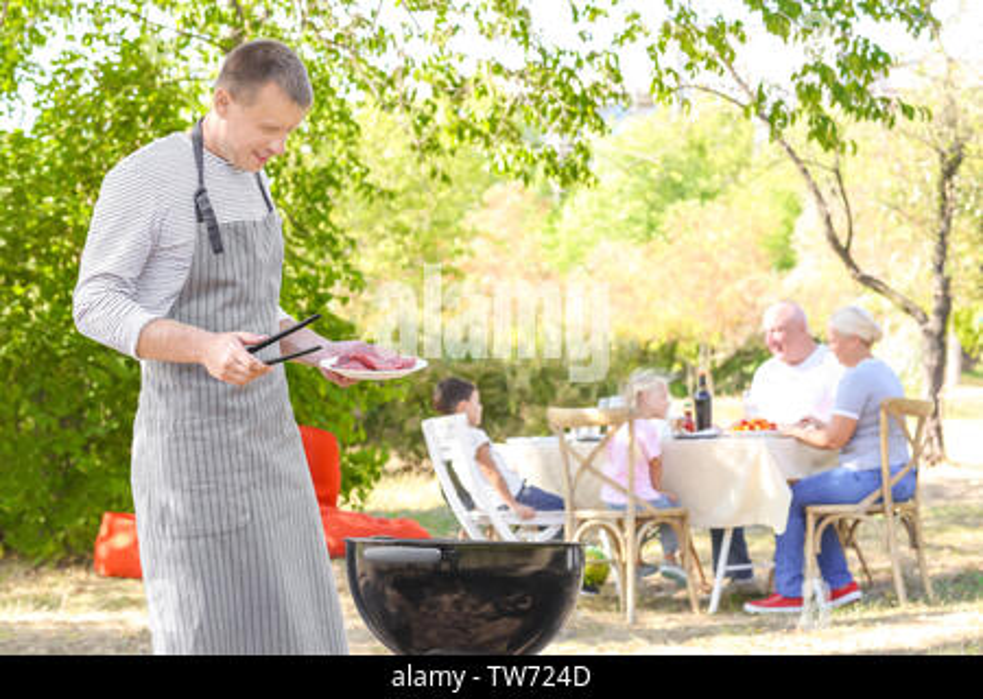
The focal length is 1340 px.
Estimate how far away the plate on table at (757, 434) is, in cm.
705.3
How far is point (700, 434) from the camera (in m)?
7.254
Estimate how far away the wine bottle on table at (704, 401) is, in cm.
778.5
